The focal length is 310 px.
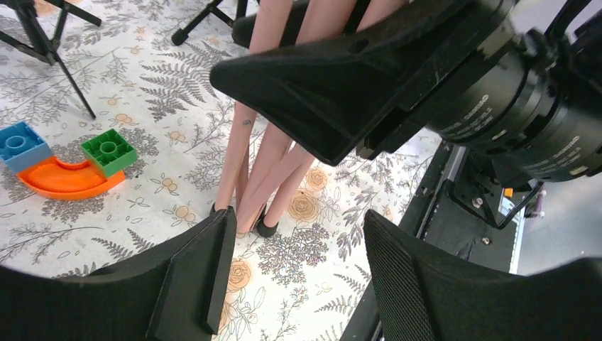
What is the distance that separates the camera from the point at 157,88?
0.370m

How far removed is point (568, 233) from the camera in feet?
1.505

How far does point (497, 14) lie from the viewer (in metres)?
0.101

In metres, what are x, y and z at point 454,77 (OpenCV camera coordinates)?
(0.060, -0.038, 0.120)

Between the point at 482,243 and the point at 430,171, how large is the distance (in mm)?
116

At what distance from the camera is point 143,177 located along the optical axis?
1.014 ft

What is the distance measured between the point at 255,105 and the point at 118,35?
344 millimetres

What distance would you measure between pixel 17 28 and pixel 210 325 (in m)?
0.446

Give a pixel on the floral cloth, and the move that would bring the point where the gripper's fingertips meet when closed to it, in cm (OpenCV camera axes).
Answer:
[142,86], offset (-19.0, -12.4, 21.5)

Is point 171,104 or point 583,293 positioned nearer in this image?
point 583,293

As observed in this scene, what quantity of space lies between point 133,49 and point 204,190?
22.2cm

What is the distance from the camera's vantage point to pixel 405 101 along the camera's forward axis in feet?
0.438

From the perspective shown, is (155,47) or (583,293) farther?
(155,47)

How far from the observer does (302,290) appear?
0.988 feet

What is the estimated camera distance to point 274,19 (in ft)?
0.482

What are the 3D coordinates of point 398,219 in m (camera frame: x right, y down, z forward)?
(0.120, 0.057, 0.380)

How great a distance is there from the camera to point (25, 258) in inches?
9.69

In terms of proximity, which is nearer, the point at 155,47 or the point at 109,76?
the point at 109,76
